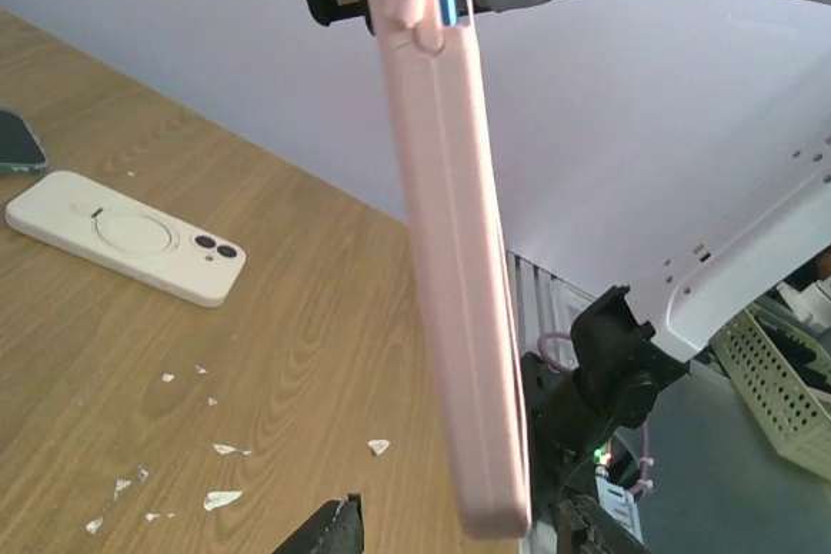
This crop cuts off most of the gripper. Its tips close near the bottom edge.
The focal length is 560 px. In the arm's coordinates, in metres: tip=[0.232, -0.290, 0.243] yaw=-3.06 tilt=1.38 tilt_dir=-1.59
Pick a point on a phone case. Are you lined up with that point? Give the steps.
Phone case: at (430, 57)
Going straight down, the gripper lands at: (459, 532)
Gap right in the image ≈ -0.038 m
Gap up in the image ≈ 0.018 m
Image right, in the arm's axes = (cos(yaw), sin(yaw)) = (cos(-3.06), sin(-3.06)) = (-0.997, -0.082)
Image up, in the arm's axes = (-sin(yaw), cos(yaw)) = (0.082, -0.997)
Move = gap right × image right + gap up × image up = -0.038 × (-0.997, -0.082) + 0.018 × (0.082, -0.997) = (0.039, -0.015) m
Goal = tip + move = (0.232, -0.290) + (0.039, -0.015) = (0.271, -0.305) m
Distance to move = √(0.039² + (-0.015)²) = 0.042 m
Lined up (within 0.02 m)? 0.042 ≥ 0.02, so no
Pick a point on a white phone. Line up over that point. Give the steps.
White phone: at (67, 210)
Going straight down, the gripper lands at: (459, 532)
Gap right in the image ≈ -0.202 m
Gap up in the image ≈ 0.313 m
Image right, in the arm's axes = (cos(yaw), sin(yaw)) = (cos(-3.06), sin(-3.06)) = (-0.997, -0.082)
Image up, in the arm's axes = (-sin(yaw), cos(yaw)) = (0.082, -0.997)
Move = gap right × image right + gap up × image up = -0.202 × (-0.997, -0.082) + 0.313 × (0.082, -0.997) = (0.227, -0.295) m
Goal = tip + move = (0.232, -0.290) + (0.227, -0.295) = (0.459, -0.585) m
Distance to move = √(0.227² + (-0.295)²) = 0.372 m
Lined up to begin with (within 0.02 m)? 0.372 ≥ 0.02, so no
